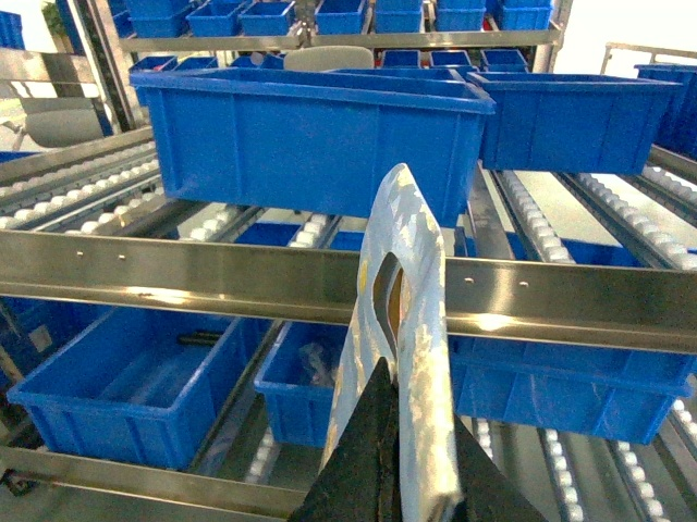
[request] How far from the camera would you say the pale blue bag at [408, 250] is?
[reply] 9.9 centimetres
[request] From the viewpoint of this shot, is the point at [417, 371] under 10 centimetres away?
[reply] yes
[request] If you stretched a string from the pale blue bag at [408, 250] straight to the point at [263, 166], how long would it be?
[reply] 54.8 centimetres
